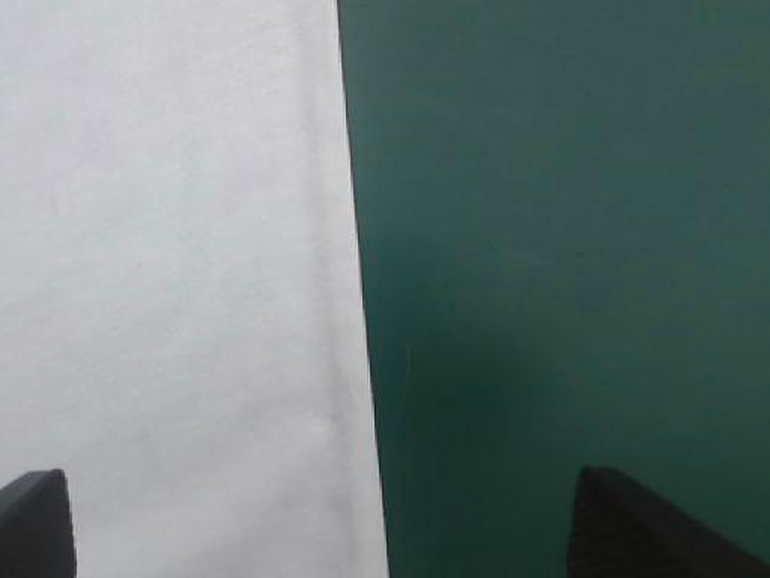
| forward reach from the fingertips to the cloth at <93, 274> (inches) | 4.7 |
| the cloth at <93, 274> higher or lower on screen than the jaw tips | higher |
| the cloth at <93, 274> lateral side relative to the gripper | left |
